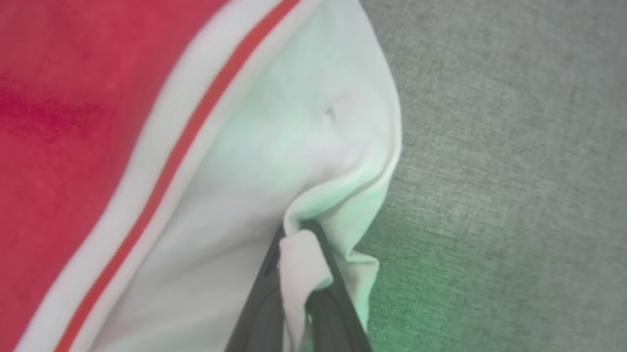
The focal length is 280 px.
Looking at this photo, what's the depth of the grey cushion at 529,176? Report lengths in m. 0.094 metres
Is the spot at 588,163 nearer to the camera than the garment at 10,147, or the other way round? the garment at 10,147
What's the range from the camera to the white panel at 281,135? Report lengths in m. 0.081 metres
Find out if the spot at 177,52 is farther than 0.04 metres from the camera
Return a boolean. true
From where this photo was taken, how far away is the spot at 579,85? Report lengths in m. 0.098 metres
